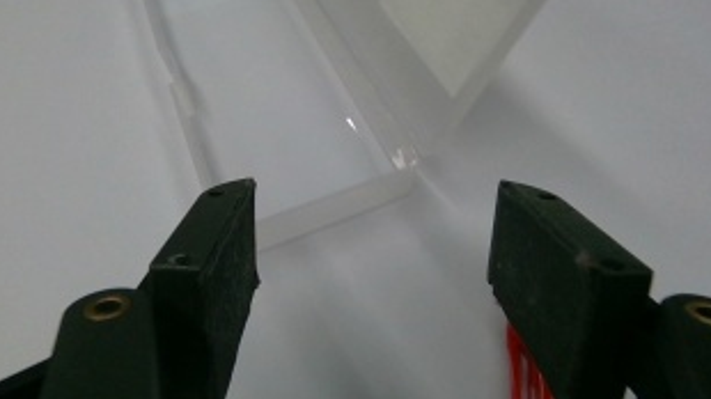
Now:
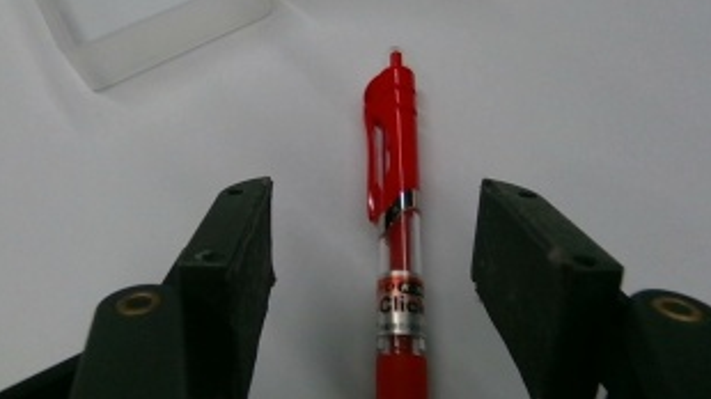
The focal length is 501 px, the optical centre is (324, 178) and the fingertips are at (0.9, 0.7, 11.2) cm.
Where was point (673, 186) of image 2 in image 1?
out of view
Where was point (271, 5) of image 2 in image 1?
[414, 185]
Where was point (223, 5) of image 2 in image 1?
[371, 190]
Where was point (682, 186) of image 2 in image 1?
out of view
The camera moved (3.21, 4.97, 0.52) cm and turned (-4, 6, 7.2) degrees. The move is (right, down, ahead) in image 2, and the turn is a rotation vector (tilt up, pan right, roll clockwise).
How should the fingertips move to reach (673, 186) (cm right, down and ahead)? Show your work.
Match in image 1: out of view, so can't triangulate
Depth by eye ≈ 14.3 cm
Right of the camera = (x - centre x) × depth / focal length = (673 - 324) × 14.3 / 501 = 10.0 cm
Down from the camera = (y - centre y) × depth / focal length = (186 - 178) × 14.3 / 501 = 0.2 cm
Offset = (right, down, depth) - fingertips = (10.0, 0.2, 14.3) - (0.9, 0.7, 11.2) = (9.1, -0.5, 3.1) cm
Would the fingertips close on that exact spot? no
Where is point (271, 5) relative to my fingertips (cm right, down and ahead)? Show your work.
Match in image 1: (414, 185)
Lens distortion: small
With the camera's turn undone = (414, 185) rotated by (4, -6, -7.2) degrees = (359, 142)
Disparity in y = 142 - 5 = 137 px
Pixels from centre = 142 - 178 = -36 px
Depth = (focal length × move down - pixels from centre × move ahead) / disparity = (501 × 4.97 - (-36) × 0.52) / 137 = (2489.97 - (-18.72)) / 137 = 2508.69 / 137 = 18.3 cm
Right of the camera = (x - centre x) × depth / focal length = (271 - 324) × 18.3 / 501 = -1.9 cm
Down from the camera = (y - centre y) × depth / focal length = (5 - 178) × 18.3 / 501 = -6.3 cm
Offset = (right, down, depth) - fingertips = (-1.9, -6.3, 18.3) - (0.9, 0.7, 11.2) = (-2.8, -7.0, 7.1) cm
Would the fingertips close on that exact spot? no
